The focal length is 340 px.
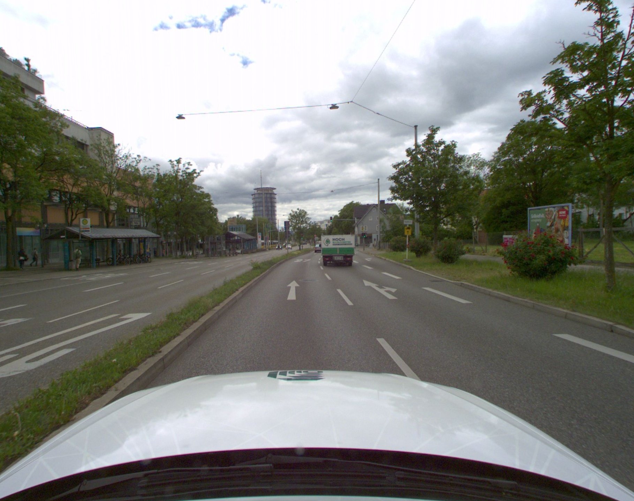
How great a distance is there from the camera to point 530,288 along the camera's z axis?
32.2ft

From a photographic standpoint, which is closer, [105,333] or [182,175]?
[105,333]

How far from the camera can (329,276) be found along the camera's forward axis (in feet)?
51.7

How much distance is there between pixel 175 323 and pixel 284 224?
33.8 m

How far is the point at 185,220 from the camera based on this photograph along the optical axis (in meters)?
47.0

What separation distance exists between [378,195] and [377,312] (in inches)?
1976

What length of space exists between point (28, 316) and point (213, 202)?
5984 cm

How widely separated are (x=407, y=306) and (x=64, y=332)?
7.44 meters

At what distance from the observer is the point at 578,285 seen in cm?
977

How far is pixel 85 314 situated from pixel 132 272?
18404 millimetres

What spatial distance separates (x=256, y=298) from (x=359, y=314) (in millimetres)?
3322

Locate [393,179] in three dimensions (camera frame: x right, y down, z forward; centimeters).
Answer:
(528, -491, 2421)

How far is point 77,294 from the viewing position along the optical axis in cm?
1219

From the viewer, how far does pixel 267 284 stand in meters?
13.0

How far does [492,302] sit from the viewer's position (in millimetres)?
8874

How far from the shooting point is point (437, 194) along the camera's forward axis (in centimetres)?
2152

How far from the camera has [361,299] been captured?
9.42m

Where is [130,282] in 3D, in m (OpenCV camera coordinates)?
(-9.23, 1.57, 16.04)

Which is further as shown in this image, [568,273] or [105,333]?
[568,273]

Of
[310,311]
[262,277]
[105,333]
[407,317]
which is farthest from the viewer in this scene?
[262,277]

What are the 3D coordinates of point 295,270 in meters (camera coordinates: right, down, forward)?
(-1.32, 1.14, 19.31)

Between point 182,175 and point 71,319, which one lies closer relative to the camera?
point 71,319

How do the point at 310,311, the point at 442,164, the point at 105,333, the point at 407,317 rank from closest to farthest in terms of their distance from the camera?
1. the point at 105,333
2. the point at 407,317
3. the point at 310,311
4. the point at 442,164
